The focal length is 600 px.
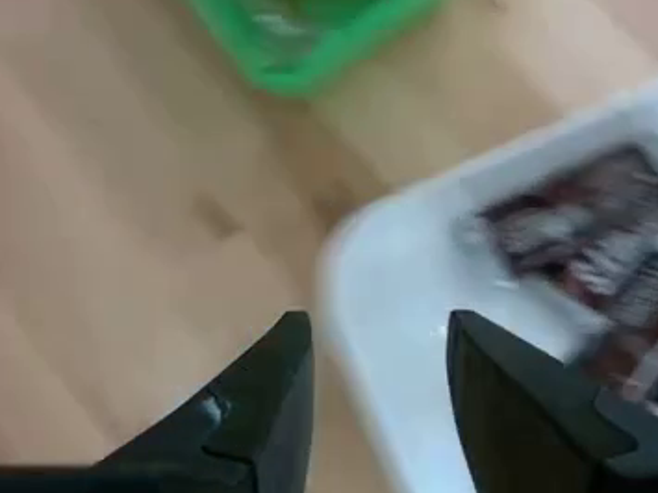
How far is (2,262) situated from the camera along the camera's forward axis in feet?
0.786

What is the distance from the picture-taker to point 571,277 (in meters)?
0.224

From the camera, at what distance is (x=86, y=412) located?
23.2cm

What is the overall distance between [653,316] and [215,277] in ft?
0.539

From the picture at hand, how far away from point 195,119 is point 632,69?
0.183 m

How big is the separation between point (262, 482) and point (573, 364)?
0.188 m

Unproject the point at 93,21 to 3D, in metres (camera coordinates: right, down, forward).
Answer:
(-0.099, -0.095, 0.253)

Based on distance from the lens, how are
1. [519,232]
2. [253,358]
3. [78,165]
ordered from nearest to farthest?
[253,358]
[519,232]
[78,165]

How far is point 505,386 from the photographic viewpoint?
80 mm

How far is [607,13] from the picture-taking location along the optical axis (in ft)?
0.828

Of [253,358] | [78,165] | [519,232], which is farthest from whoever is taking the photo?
[78,165]

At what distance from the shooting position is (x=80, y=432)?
9.08 inches

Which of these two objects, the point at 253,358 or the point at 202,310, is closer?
the point at 253,358

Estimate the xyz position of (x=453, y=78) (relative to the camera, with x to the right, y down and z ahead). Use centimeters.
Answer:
(5.1, -6.9, 24.9)

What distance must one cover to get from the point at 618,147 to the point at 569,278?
0.053 metres

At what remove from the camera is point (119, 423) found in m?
0.231

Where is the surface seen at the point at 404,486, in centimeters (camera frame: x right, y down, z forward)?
(2.8, 8.8, 22.1)

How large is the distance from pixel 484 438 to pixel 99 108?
0.215m

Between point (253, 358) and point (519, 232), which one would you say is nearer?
point (253, 358)

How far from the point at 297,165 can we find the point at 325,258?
39 millimetres

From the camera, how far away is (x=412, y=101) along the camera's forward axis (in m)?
0.248

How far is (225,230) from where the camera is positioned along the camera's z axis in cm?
24.1
